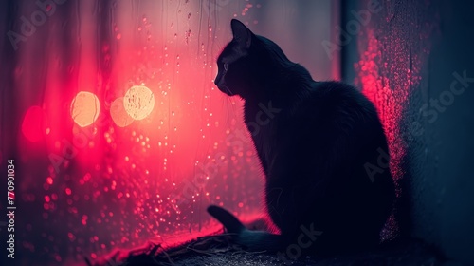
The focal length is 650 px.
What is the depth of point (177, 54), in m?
1.130
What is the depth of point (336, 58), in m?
1.505
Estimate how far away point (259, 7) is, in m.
1.328
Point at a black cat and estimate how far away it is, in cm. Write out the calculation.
Location: (306, 152)
Edge pixels: (234, 19), (354, 249)
Size in the image = √((354 − 234)² + (249 − 19)²) = 259 px
Actual size ≈ 44.0 cm
Distance = focal length × actual size / size in the image = 650 × 44.0 / 259 = 110.4 cm
